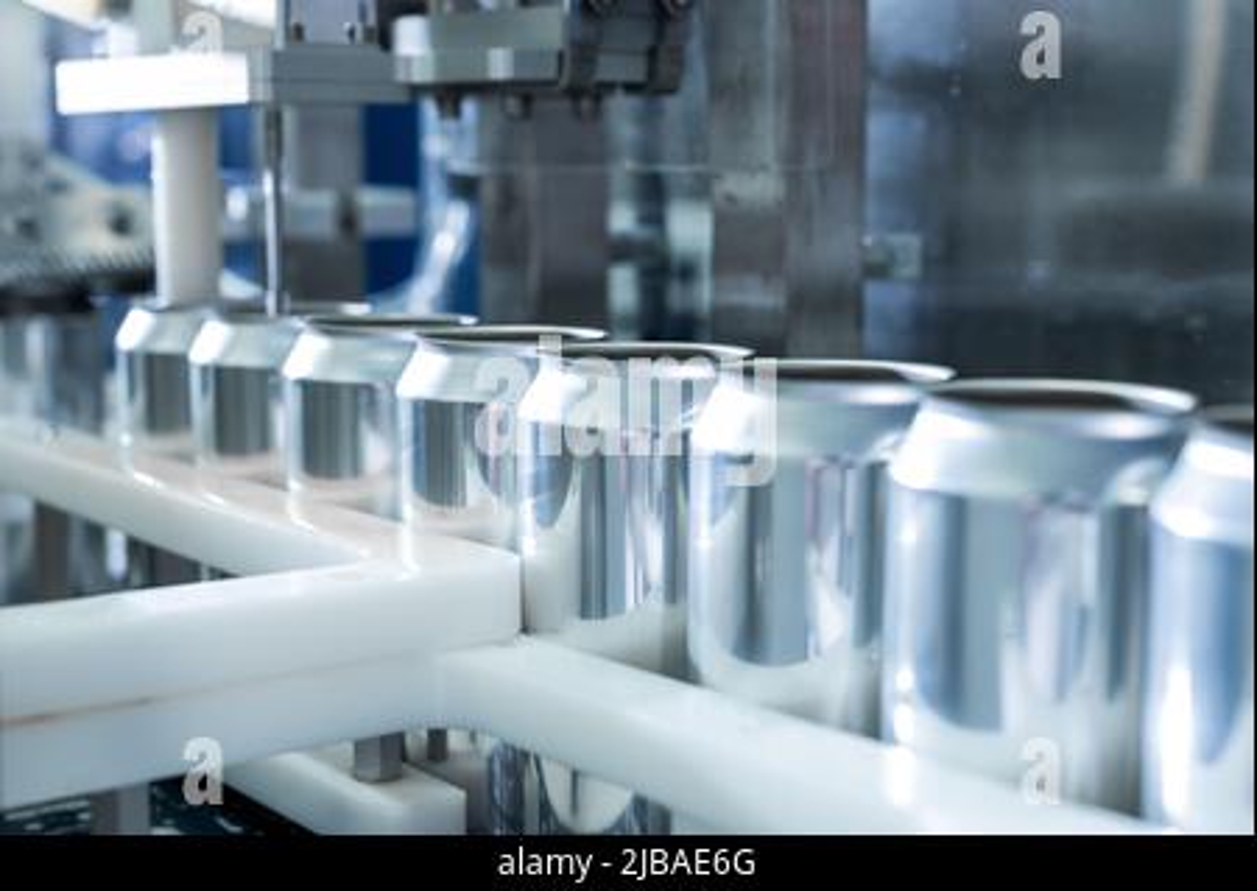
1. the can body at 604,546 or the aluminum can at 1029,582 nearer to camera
the aluminum can
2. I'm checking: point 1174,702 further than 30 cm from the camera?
yes
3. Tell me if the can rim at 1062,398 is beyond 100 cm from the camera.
no
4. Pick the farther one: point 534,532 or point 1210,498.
point 534,532
